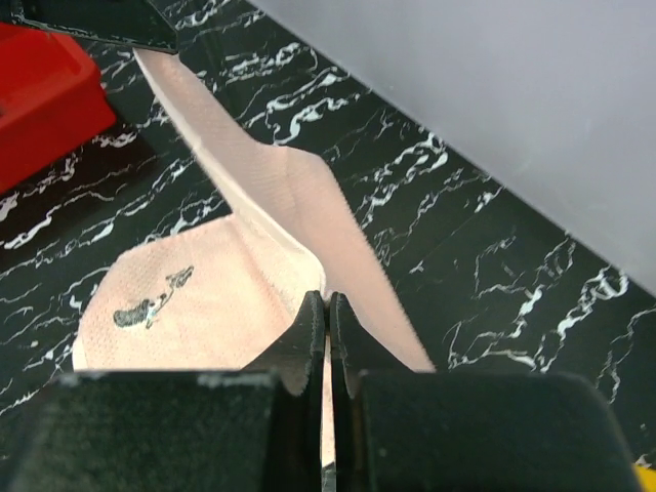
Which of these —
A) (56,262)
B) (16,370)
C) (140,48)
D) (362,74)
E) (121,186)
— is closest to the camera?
(140,48)

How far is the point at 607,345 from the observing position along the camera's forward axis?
0.334 metres

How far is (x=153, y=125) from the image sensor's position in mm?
479

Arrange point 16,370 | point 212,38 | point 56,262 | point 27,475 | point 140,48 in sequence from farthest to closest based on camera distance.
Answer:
point 212,38
point 56,262
point 16,370
point 140,48
point 27,475

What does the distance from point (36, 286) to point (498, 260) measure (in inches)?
17.72

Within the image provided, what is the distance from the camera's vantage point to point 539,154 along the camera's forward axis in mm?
353

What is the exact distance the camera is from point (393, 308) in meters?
0.359

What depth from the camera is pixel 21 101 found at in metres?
0.502

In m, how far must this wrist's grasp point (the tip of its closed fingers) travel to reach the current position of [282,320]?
0.217

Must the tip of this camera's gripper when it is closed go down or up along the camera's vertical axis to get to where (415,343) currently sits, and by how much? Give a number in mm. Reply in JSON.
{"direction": "down", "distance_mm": 61}

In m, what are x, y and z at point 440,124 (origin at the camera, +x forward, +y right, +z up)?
(0.430, 0.116, 0.135)

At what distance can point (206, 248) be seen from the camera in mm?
397

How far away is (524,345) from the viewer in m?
0.339

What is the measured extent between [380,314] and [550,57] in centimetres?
23.7

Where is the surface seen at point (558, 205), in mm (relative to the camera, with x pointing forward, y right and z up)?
(374, 212, 42)

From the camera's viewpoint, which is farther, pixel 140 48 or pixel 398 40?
pixel 398 40

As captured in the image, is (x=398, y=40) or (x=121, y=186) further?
(x=121, y=186)

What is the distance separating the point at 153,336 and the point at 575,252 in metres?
0.398

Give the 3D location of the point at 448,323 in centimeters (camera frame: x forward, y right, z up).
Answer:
(35.2, 10.2, -6.4)

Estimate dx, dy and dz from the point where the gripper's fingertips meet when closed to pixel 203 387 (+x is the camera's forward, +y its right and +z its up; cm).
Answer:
(-11.6, -0.9, 0.8)

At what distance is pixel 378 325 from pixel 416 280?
5.8 centimetres

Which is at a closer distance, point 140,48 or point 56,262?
point 140,48

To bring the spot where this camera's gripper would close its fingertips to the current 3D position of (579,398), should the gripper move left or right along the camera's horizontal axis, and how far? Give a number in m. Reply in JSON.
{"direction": "right", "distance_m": 0.022}

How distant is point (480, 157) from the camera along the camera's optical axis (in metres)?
0.414

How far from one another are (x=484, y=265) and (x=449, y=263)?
3.2cm

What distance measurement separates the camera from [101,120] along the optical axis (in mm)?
465

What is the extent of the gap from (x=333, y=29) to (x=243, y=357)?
0.381m
